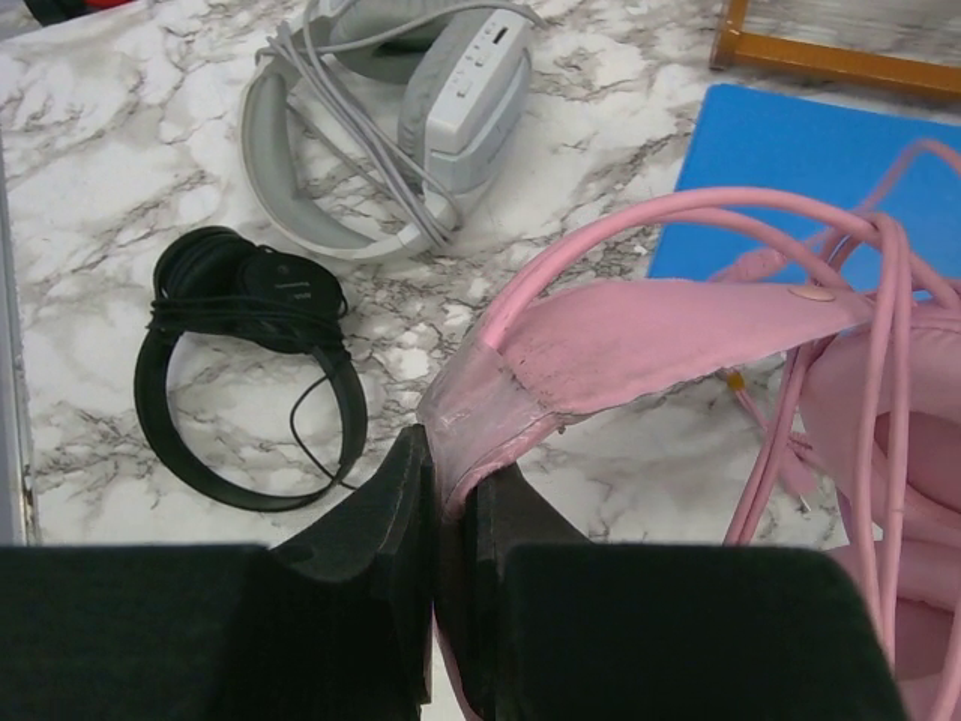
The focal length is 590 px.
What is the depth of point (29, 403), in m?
0.43
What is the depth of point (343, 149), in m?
0.43
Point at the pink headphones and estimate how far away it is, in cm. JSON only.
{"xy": [886, 359], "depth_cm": 15.2}
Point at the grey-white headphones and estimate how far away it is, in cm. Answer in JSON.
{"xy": [458, 53], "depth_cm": 32.6}
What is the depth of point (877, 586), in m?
0.15
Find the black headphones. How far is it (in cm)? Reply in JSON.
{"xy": [221, 284], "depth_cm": 36.4}
